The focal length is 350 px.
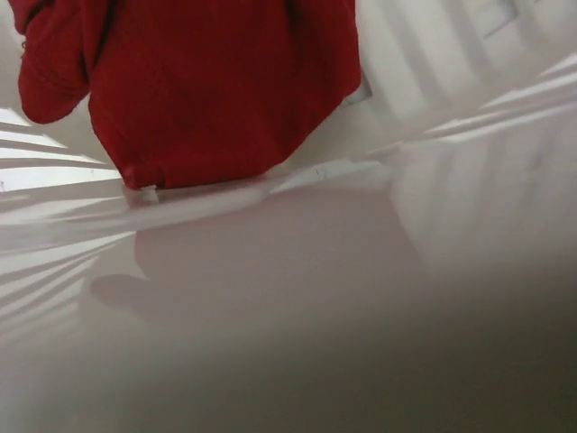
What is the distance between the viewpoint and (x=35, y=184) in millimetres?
194

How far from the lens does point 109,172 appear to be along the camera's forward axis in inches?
7.31

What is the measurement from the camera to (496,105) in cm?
14.5

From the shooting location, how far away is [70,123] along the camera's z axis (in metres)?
0.186
